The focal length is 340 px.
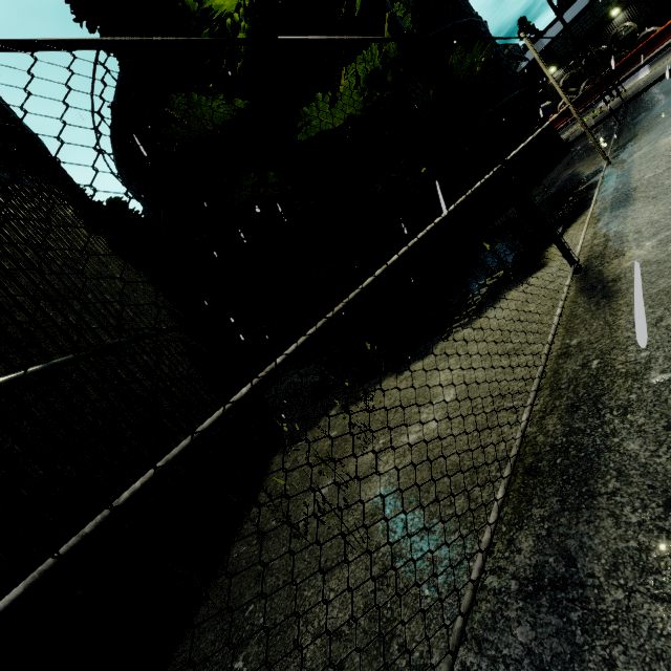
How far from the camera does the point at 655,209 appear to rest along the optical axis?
154 inches

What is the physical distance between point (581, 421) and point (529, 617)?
1.15 meters

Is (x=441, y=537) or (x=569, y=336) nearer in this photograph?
(x=441, y=537)

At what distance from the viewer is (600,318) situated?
281 centimetres

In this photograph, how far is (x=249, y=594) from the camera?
9.70 ft

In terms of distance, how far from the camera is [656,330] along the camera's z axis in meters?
2.28

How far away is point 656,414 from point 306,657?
2422 mm

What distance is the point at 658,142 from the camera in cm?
588

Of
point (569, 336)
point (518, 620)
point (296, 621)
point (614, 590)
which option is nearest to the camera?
point (614, 590)

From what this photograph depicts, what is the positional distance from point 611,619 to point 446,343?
372 centimetres

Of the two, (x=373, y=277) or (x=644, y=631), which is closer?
(x=644, y=631)

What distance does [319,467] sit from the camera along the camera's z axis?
423cm

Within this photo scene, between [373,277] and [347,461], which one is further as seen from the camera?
[347,461]

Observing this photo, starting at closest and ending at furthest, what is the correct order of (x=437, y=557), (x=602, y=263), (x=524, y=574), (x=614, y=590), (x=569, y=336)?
1. (x=614, y=590)
2. (x=524, y=574)
3. (x=437, y=557)
4. (x=569, y=336)
5. (x=602, y=263)

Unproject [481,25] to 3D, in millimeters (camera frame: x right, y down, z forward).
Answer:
(5565, -11788, 12766)

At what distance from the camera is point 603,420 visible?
1966 mm

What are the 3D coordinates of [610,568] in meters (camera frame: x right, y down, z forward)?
(1.13, 0.96, 1.37)

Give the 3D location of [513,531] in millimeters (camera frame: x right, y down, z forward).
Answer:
(942, 1036, 1778)

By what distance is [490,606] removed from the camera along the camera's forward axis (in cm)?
155

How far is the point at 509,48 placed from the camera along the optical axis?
55.2 metres

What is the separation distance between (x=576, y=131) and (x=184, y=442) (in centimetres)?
2211

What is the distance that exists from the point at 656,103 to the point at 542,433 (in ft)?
39.7

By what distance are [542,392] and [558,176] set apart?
1045 cm
